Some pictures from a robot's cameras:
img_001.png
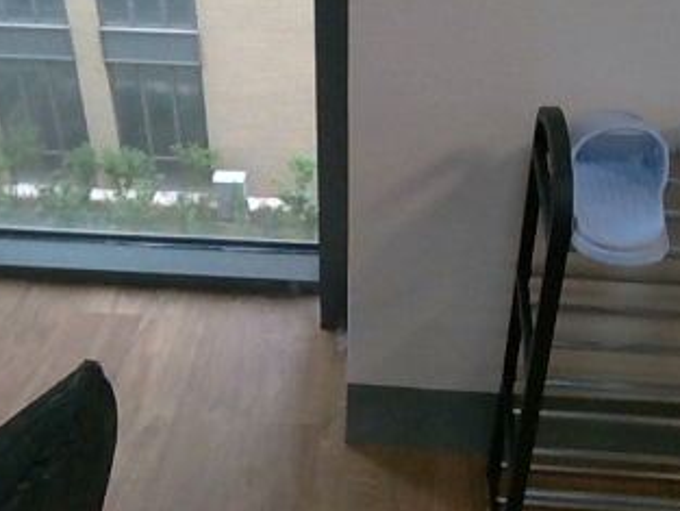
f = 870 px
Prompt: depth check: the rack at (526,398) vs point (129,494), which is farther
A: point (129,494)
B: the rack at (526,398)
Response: A

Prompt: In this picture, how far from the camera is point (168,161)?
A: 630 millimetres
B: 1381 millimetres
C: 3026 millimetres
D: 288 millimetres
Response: B

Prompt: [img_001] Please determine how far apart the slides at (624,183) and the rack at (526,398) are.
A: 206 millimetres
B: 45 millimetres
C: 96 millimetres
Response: A

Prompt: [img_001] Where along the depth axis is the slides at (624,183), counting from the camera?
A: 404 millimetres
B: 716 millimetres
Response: B

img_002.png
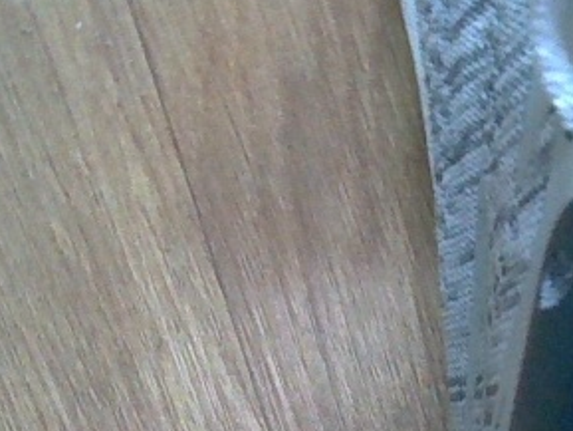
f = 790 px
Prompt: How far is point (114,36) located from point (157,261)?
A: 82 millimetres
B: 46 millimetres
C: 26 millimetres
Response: B

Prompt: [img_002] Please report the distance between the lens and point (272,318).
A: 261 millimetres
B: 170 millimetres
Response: B

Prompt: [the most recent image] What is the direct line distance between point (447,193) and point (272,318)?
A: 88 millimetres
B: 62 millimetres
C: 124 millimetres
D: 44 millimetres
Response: B

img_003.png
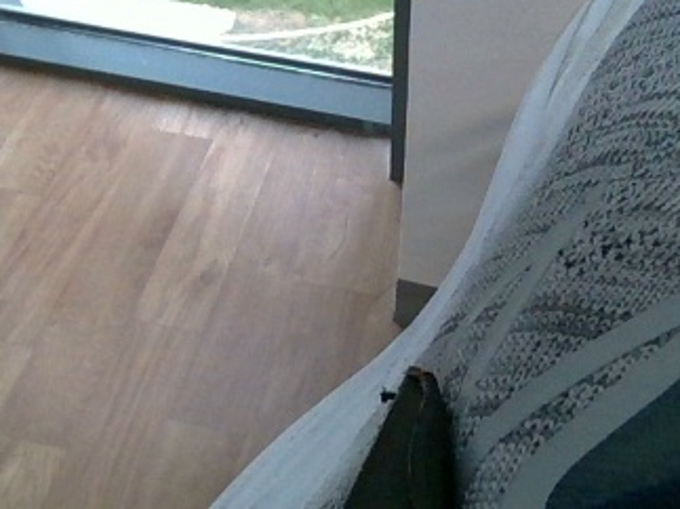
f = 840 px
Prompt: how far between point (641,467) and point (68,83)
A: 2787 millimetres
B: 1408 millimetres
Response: B

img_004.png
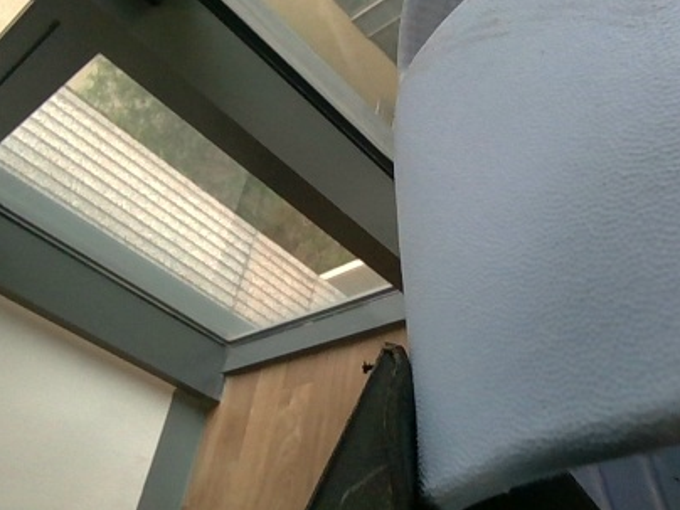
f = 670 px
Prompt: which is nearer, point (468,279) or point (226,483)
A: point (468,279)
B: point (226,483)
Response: A

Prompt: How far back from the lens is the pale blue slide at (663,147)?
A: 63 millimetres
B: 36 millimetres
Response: A

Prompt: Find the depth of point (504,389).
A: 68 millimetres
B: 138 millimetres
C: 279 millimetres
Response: A

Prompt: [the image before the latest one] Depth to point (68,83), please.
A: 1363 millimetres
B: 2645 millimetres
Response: A

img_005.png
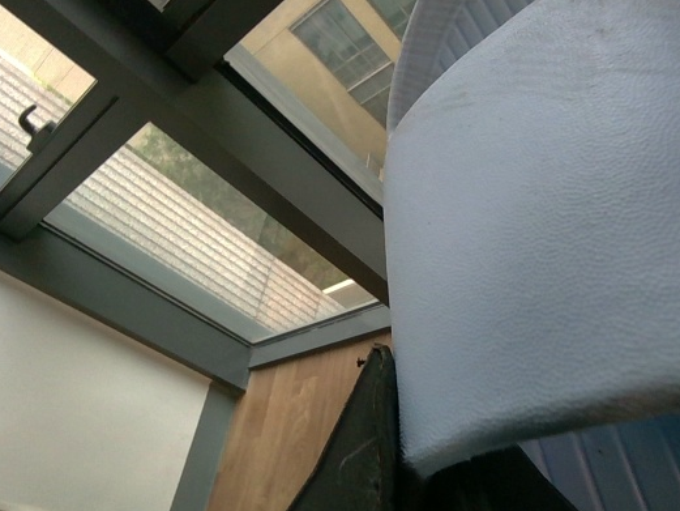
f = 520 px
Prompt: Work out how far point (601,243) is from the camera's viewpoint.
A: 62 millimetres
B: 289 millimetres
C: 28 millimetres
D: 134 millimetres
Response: A

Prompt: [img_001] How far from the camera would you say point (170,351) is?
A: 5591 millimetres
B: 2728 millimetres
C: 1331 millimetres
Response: C

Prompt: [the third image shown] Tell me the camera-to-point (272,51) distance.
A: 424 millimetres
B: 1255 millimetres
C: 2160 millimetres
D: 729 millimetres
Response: B

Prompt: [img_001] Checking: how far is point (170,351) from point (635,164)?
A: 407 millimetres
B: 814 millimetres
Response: B

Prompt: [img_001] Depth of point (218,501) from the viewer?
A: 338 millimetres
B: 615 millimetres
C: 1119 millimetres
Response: C

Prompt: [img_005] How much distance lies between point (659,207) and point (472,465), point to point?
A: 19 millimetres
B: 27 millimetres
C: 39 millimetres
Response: C

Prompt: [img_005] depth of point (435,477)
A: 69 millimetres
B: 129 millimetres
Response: A

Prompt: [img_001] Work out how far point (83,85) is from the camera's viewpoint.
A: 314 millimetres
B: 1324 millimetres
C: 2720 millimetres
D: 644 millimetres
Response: B

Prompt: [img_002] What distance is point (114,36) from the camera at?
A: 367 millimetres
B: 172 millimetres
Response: B

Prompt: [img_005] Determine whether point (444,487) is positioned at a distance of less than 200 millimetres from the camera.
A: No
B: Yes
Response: B

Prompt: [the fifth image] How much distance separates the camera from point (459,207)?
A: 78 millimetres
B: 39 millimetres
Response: A

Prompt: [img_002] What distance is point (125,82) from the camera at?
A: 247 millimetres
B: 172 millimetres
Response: B

